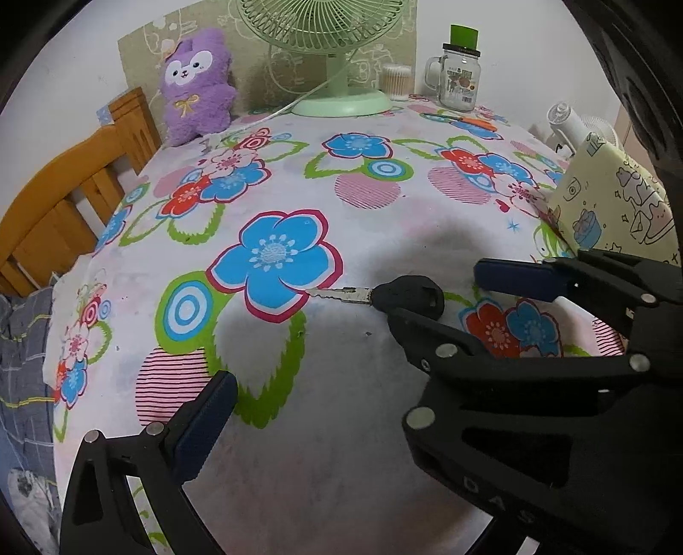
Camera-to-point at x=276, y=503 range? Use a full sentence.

The point at x=276, y=503 has a depth from the camera of 84 millimetres.

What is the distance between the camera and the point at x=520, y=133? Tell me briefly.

The point at x=520, y=133 sits 330 millimetres from the camera.

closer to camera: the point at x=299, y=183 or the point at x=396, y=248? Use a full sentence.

Of the point at x=299, y=183 and the point at x=396, y=248, nearest the camera position is the point at x=396, y=248.

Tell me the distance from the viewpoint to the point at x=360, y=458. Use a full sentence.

From where the picture was taken, the point at x=360, y=458 is about 96 millimetres away.

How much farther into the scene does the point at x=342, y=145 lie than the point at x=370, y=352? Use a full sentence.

The depth of the point at x=342, y=145 exceeds that of the point at x=370, y=352 by 130 millimetres.

